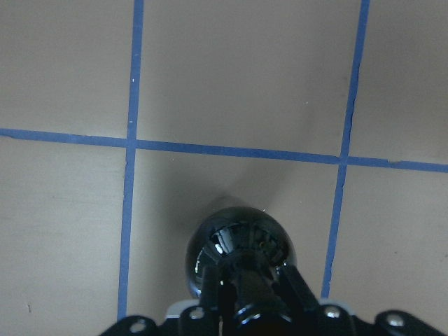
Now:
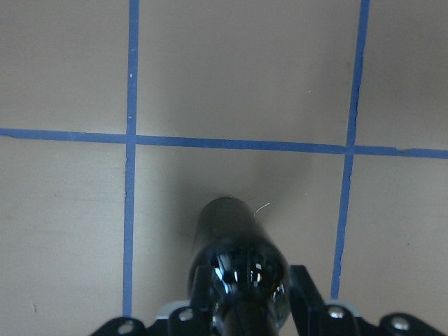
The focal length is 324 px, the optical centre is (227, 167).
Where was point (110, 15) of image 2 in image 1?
[114, 20]
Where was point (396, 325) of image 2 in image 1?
on the gripper
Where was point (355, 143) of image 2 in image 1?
[349, 154]
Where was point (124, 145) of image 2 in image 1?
[124, 149]
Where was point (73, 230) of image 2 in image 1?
[71, 232]
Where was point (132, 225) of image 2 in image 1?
[130, 227]
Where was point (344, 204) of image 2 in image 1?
[336, 212]
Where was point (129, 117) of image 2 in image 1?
[130, 121]
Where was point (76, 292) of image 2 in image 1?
[71, 293]
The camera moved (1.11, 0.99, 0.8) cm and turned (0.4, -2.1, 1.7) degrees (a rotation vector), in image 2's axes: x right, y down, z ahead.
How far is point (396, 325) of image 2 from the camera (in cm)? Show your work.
Same point in image 1: it moves with the camera, so can't triangulate
Depth ~ 10.3 cm
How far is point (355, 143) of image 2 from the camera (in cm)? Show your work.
Same point in image 1: (349, 154)
Lens distortion: small
Corrected for the turn = (349, 154) rotated by (-0.4, 2.1, -1.7) degrees = (362, 152)
Disparity in y = 152 - 143 = 9 px, too small to triangulate
Depth ~ 36.3 cm
